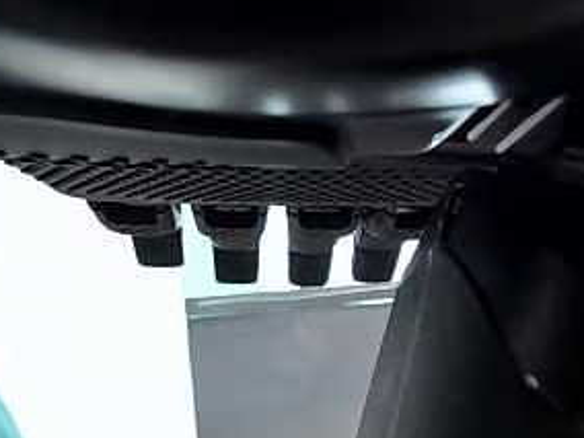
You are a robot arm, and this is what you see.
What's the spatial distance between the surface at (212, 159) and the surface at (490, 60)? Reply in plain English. I get 0.030 meters.
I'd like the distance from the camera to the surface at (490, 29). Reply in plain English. Estimated at 0.049 meters.
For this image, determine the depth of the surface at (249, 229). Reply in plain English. Depth: 0.134 meters.
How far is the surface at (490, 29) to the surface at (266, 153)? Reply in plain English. Straight line: 0.025 meters.
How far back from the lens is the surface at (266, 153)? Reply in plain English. Roughly 0.065 meters.
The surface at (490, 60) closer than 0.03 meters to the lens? nope
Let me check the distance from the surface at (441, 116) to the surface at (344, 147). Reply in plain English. The distance is about 0.010 meters.
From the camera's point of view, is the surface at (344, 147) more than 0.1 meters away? nope
